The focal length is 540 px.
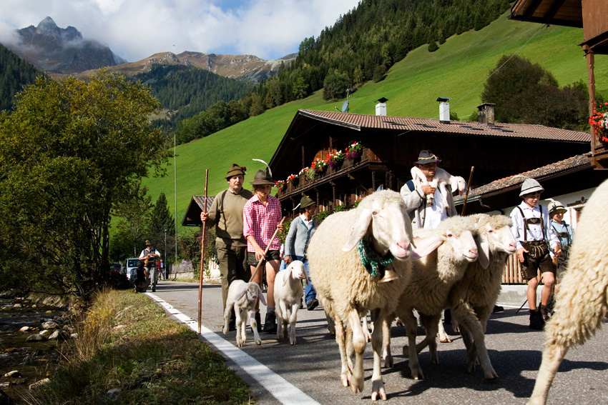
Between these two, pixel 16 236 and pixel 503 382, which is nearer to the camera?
pixel 503 382

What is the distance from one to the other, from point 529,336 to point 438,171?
222 cm

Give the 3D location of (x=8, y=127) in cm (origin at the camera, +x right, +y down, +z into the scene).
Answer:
(-1175, -299, 2169)

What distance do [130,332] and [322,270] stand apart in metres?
4.20

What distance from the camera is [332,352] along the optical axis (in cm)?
598

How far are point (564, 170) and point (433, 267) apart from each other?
13.3 m

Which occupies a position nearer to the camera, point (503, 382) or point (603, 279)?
point (603, 279)

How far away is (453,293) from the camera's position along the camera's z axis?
5.06 meters

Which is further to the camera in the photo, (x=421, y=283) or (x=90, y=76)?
(x=90, y=76)

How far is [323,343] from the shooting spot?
6715mm

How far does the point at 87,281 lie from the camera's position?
21.4 meters

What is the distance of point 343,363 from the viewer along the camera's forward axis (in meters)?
4.52

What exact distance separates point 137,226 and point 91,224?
5133cm

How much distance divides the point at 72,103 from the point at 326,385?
22.8 m

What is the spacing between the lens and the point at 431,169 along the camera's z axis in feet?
20.5

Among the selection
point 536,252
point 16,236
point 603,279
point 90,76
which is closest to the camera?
point 603,279

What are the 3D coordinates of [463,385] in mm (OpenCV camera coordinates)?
(1241, 1421, 4227)

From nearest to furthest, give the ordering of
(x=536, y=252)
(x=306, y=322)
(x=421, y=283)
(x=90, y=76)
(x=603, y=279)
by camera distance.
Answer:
(x=603, y=279) → (x=421, y=283) → (x=536, y=252) → (x=306, y=322) → (x=90, y=76)

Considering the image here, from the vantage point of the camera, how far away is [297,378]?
4703mm

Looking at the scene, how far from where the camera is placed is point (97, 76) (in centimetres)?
2583

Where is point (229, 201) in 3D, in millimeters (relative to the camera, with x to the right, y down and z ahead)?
(-1101, -21, 8102)

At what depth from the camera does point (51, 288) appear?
21.5 m

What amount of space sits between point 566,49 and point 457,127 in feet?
162
